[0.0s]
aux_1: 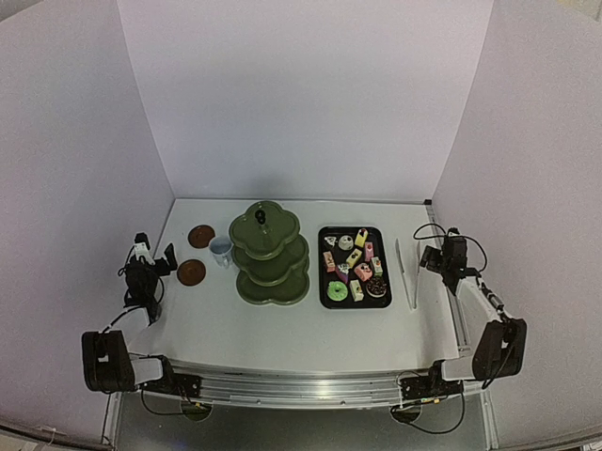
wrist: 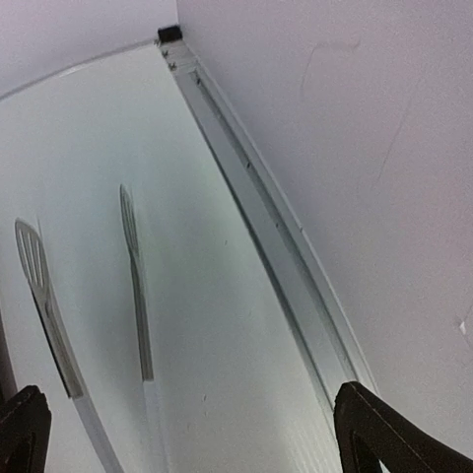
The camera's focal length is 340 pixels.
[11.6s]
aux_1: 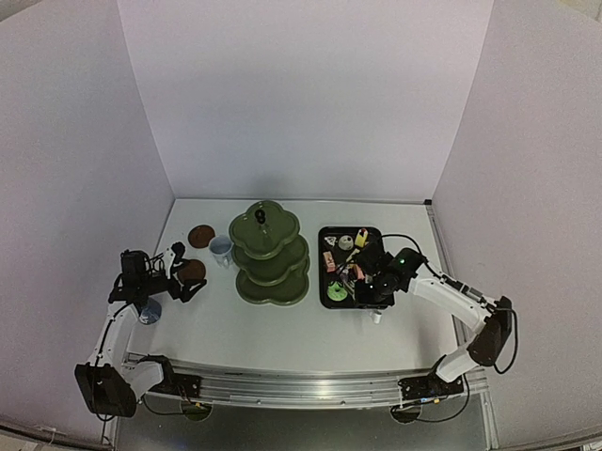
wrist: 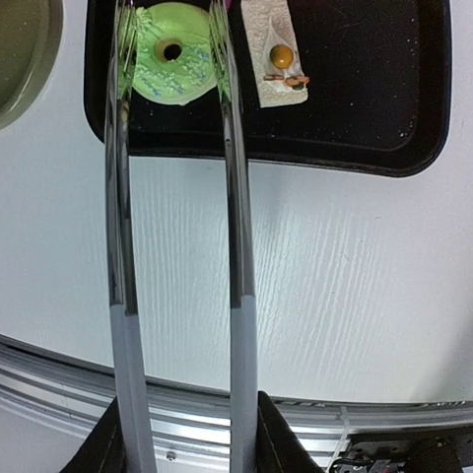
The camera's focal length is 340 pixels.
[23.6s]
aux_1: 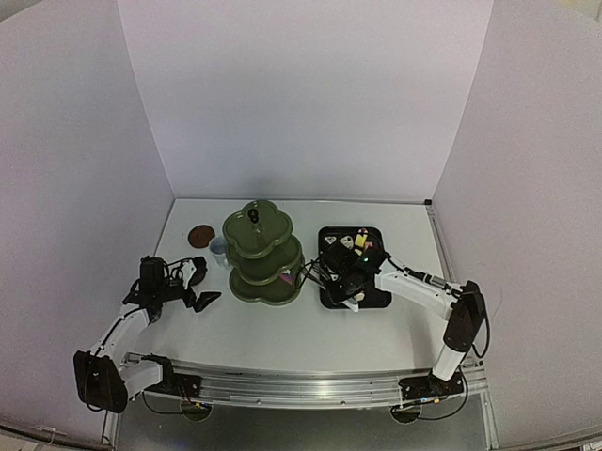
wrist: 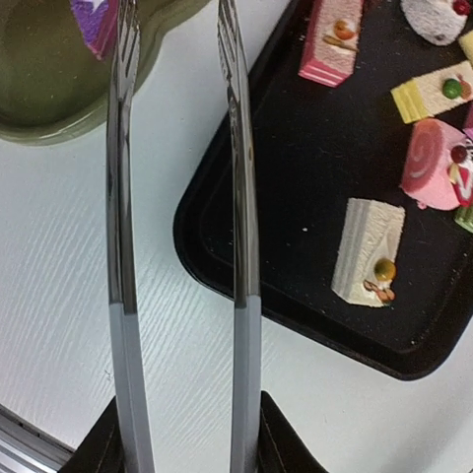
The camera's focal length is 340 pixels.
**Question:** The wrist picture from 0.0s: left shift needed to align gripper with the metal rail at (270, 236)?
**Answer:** no

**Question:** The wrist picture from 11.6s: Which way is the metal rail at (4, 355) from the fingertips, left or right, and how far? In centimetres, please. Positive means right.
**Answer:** -21.8

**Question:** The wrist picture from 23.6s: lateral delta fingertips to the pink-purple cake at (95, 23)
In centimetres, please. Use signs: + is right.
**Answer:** -5.9

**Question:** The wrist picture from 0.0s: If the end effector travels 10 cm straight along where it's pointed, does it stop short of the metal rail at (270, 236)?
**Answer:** yes

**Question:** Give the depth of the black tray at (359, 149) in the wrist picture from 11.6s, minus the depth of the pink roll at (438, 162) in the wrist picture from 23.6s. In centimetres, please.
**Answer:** 3.2

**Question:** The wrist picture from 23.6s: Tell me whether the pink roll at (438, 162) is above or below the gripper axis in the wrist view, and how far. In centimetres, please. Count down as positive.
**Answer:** -5.5

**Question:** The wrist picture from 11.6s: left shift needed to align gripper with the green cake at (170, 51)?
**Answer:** yes

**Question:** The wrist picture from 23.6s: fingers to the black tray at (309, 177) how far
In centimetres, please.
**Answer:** 17.2

